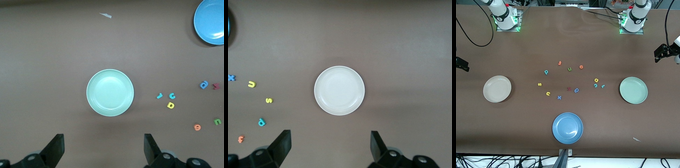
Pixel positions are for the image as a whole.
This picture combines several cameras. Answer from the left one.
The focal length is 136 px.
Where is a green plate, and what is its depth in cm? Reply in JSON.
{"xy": [110, 93], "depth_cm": 58.2}
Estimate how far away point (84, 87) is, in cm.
59.0
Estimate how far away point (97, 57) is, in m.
0.581
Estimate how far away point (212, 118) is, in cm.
57.9
